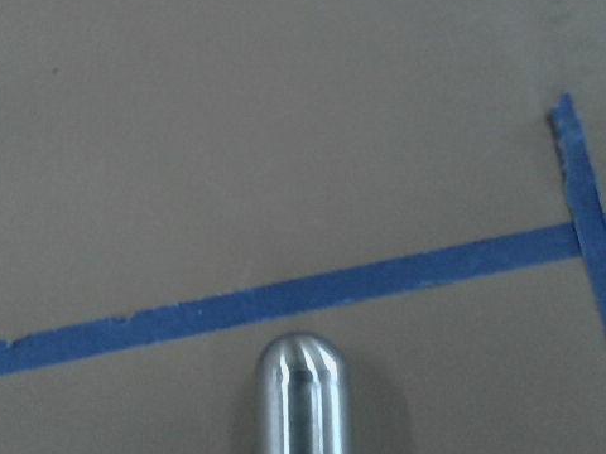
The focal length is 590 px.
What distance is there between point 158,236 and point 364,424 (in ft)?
0.254

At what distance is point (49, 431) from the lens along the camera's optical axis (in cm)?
16.0

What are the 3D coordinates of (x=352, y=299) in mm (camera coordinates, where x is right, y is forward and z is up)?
(14, 167, -20)

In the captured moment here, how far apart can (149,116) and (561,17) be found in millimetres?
128

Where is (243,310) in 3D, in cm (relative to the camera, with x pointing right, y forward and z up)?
(-1.7, 16.6, -2.4)

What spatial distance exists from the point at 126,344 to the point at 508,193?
0.383 feet

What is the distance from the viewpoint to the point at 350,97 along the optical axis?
175 millimetres

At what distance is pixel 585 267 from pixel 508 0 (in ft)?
0.271

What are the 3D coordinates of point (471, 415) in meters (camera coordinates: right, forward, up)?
(0.045, 0.164, -0.051)

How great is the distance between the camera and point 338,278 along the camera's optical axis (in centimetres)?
16.8

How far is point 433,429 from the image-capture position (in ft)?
0.535

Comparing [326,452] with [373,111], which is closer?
[326,452]

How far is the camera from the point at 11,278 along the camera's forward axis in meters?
0.165

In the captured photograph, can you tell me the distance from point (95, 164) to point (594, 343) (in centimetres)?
15.0

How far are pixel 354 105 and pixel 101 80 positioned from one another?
0.252 feet

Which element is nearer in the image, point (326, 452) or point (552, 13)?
point (326, 452)

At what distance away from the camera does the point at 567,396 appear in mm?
165

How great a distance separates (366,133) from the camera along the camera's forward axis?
174mm

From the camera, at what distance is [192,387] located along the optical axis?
0.533 feet

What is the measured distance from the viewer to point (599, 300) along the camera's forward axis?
0.169 metres
